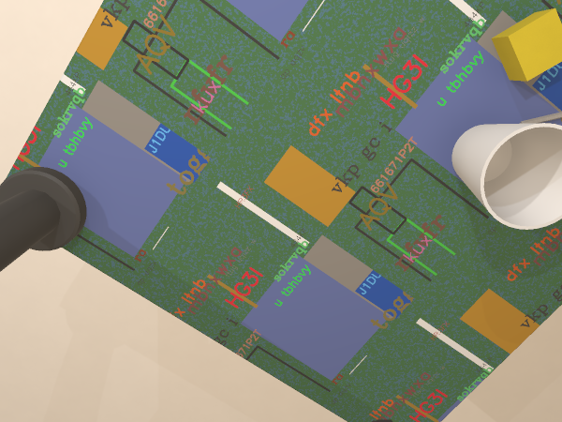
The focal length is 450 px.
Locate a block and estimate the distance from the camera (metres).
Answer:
(532, 45), 0.405 metres

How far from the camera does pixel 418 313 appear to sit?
0.529m

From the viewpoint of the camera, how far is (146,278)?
0.515 m

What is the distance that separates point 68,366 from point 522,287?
1.227m

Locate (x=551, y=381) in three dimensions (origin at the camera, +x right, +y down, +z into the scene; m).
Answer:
(0.778, 0.489, 1.298)

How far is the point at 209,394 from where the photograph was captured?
1.315 m

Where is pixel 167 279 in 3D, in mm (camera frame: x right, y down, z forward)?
(-131, 79, 516)

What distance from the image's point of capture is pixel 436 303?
1.721 feet

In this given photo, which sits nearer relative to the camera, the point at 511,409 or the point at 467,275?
the point at 467,275

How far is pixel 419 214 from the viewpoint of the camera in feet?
1.610

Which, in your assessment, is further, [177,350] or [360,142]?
[177,350]

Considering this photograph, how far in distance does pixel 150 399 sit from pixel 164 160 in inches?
42.42

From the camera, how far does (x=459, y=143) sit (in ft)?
1.494

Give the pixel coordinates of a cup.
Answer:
(520,171)

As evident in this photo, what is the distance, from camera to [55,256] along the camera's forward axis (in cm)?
118.1

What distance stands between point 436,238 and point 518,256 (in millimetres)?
97

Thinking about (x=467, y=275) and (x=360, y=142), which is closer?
(x=360, y=142)

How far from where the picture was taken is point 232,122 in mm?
460

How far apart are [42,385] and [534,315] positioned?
1321 mm
